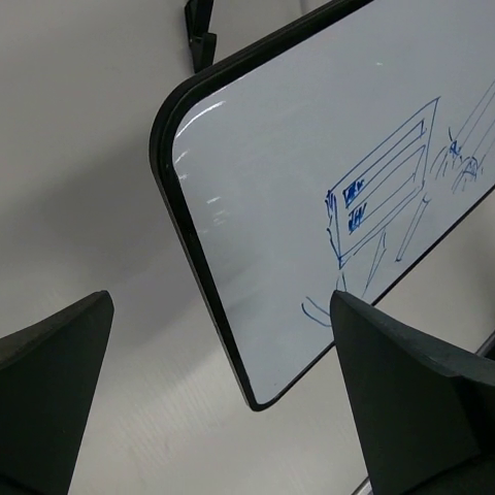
[request] Can you see if the whiteboard at (304, 206) is left of the fingertips?
[reply] No
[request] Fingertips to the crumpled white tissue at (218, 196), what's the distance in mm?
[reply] This image doesn't seem to have a crumpled white tissue in it.
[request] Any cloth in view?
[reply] No
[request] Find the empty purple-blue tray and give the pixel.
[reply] The camera can't see the empty purple-blue tray from here.
